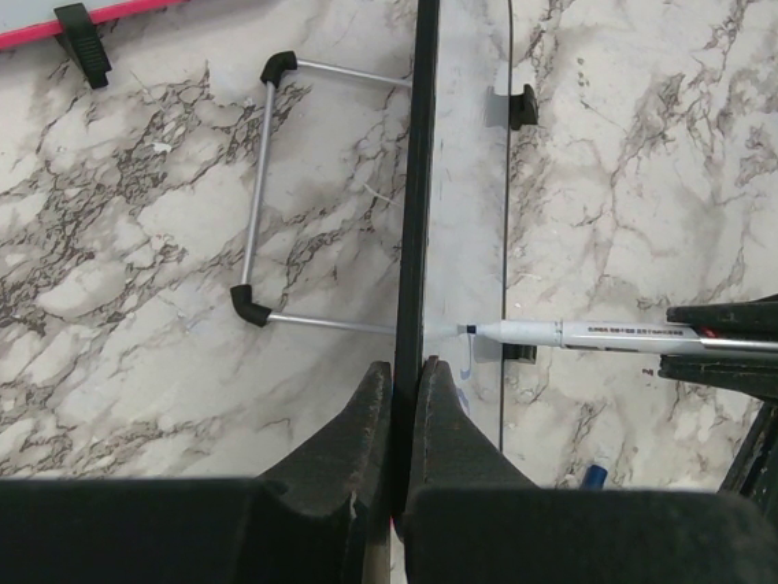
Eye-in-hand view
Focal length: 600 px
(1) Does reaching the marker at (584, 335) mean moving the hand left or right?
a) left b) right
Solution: b
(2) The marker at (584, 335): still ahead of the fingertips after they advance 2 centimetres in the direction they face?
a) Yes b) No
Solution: a
